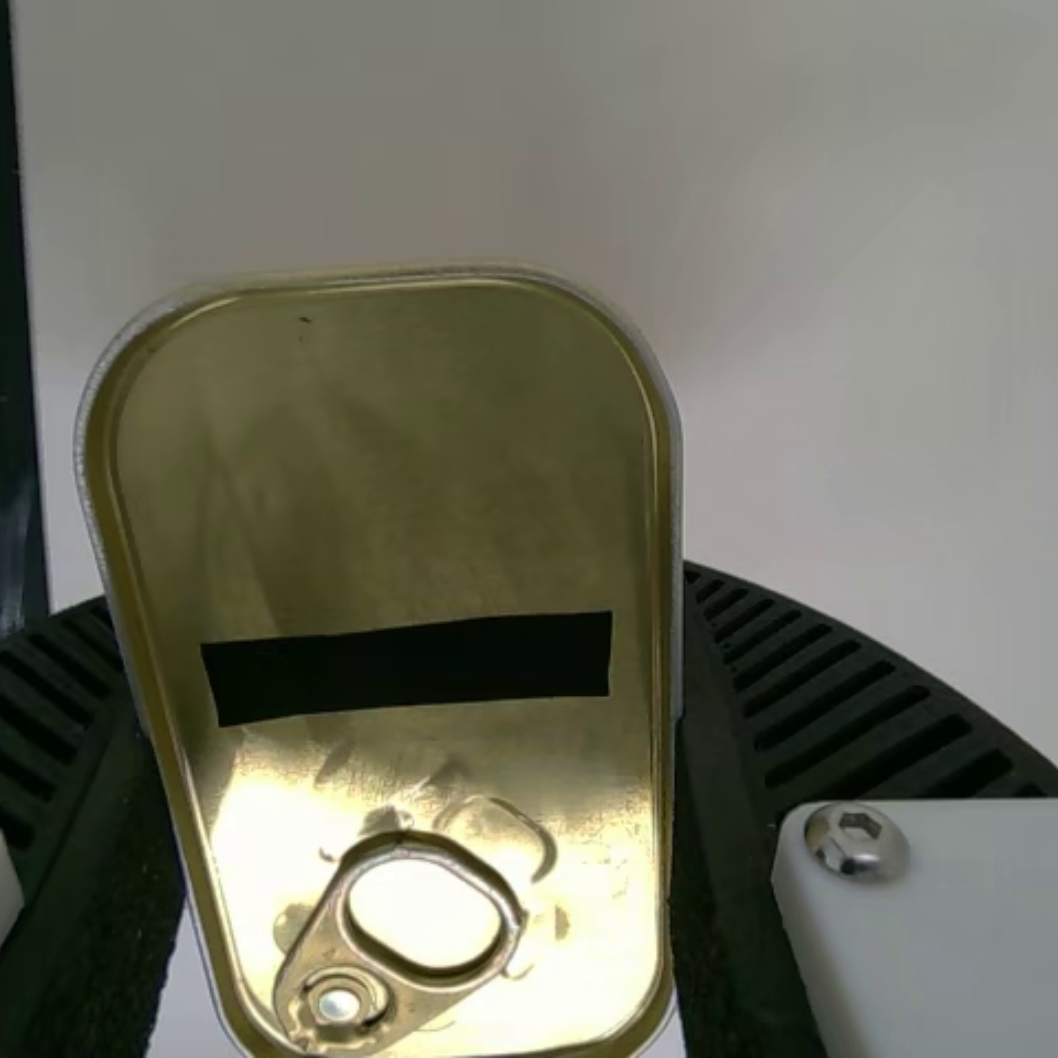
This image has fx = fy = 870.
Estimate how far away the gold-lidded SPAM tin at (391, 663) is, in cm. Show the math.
True span: about 5.6 cm
Opposite edges: (126, 663), (679, 663)
Span in the image = 679 - 126 = 553 px
Distance = focal length * true span / span in the image = 870 * 5.6 / 553 = 8.8 cm
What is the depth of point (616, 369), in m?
0.08
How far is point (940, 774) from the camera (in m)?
0.07
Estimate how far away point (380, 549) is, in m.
0.09
